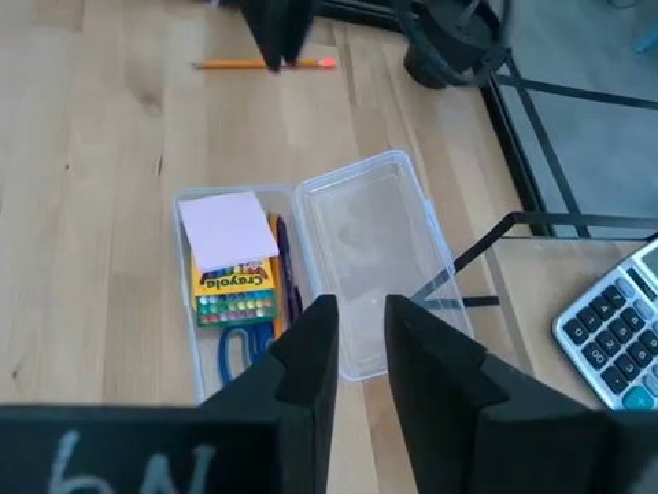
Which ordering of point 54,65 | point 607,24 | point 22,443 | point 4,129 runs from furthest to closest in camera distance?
point 607,24 > point 54,65 > point 4,129 > point 22,443

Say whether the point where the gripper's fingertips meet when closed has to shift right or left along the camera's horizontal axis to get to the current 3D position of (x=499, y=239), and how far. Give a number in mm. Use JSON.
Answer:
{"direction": "right", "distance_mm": 139}

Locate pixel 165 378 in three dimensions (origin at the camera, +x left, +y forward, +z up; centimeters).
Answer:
(14.5, 38.6, -11.5)

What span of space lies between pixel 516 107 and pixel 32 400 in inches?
89.28

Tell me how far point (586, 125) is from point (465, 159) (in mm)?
2044

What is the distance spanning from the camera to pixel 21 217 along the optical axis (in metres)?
0.397

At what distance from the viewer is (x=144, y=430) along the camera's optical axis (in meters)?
0.033

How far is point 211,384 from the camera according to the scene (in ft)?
1.297

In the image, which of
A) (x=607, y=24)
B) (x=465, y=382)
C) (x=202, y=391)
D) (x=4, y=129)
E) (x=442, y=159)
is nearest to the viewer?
(x=465, y=382)

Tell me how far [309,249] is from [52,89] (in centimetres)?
32.4

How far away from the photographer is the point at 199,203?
42.4 centimetres

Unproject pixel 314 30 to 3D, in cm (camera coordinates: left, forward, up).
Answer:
(2.2, 64.6, 31.8)

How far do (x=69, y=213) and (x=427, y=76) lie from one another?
0.516 m

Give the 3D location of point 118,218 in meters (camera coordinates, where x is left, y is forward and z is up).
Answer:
(0.208, 0.430, 0.028)

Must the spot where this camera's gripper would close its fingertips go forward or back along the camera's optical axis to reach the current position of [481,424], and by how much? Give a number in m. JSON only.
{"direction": "back", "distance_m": 0.050}

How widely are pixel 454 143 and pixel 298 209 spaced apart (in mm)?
301

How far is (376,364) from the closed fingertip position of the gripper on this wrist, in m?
0.370

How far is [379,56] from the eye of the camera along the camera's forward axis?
0.673 meters

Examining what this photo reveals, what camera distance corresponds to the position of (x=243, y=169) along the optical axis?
50.5 centimetres

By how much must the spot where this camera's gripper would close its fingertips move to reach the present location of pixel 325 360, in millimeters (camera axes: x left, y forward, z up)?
(8, -36, -1)

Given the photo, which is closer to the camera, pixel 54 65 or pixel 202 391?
pixel 202 391

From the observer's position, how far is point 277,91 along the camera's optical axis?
0.573 metres

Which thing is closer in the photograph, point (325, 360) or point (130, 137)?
point (325, 360)

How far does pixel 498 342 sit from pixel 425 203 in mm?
206

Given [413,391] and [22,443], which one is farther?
[413,391]

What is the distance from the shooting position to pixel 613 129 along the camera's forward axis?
92.75 inches

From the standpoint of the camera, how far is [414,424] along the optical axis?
85 mm
